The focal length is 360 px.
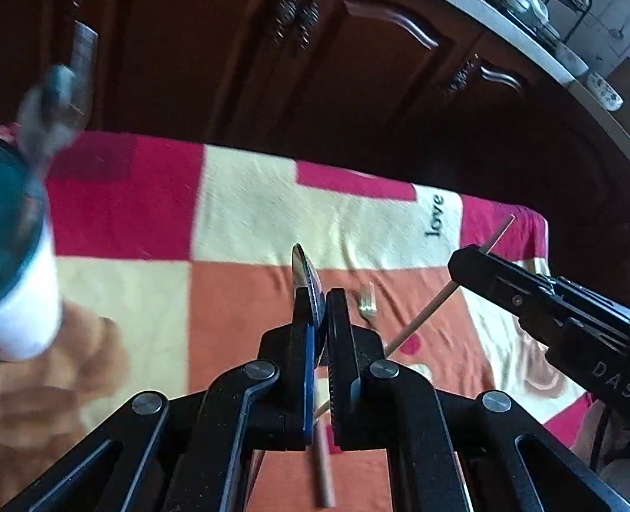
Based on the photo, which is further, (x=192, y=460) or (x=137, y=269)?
(x=137, y=269)

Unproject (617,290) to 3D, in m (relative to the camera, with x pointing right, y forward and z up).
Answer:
(0.748, 0.667, -0.112)

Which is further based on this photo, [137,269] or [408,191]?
[408,191]

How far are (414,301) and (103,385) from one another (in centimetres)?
32.9

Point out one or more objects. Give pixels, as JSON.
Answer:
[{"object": "spoon", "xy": [301, 265]}]

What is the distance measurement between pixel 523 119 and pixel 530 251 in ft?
1.93

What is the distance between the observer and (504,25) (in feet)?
1.99

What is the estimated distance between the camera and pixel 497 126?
90.3 centimetres

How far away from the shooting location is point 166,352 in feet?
0.88

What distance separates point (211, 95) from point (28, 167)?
591 mm

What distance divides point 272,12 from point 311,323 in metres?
0.64

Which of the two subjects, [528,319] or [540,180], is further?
[540,180]

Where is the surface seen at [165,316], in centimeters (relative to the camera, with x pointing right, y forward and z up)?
(-12.3, 28.2, -5.2)

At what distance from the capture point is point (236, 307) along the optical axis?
1.032 ft

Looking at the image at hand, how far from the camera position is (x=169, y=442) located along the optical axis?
6.7 centimetres

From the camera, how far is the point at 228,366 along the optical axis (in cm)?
28.3

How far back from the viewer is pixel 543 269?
55.0 cm

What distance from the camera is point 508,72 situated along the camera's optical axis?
2.453 ft
